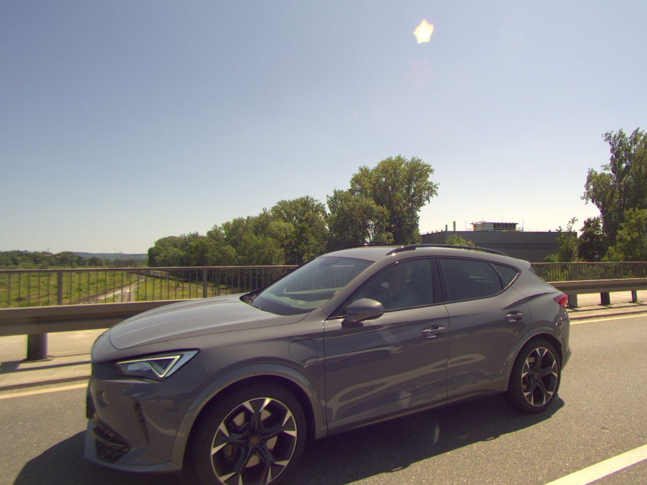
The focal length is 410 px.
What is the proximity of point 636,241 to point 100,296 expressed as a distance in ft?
205

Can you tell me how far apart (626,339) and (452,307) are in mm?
5138

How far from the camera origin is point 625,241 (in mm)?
51698

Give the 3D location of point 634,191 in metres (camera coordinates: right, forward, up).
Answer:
(57.49, 70.78, 9.03)

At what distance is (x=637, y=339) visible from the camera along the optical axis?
6329 millimetres

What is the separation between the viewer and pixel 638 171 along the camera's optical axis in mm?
70902

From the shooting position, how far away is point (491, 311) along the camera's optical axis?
3.40 meters

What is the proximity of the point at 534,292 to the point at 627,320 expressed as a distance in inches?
249

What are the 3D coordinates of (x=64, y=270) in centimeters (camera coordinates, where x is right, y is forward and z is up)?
(-460, 764, -49)

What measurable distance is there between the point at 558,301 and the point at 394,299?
6.37 ft

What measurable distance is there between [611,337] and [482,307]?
16.0 ft

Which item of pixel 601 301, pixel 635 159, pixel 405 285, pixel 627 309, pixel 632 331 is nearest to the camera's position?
pixel 405 285

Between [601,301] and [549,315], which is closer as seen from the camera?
[549,315]

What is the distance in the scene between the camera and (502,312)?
137 inches

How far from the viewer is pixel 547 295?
12.6ft

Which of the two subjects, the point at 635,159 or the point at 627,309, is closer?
the point at 627,309

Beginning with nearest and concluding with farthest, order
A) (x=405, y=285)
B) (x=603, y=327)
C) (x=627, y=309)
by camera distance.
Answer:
1. (x=405, y=285)
2. (x=603, y=327)
3. (x=627, y=309)

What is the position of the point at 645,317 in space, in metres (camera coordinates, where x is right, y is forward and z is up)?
(7.15, 8.44, -1.58)

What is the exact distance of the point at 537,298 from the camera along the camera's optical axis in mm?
3719

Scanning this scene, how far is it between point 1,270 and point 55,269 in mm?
761

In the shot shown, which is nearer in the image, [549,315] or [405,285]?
[405,285]

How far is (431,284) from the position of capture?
148 inches

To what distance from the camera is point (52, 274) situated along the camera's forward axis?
757 cm
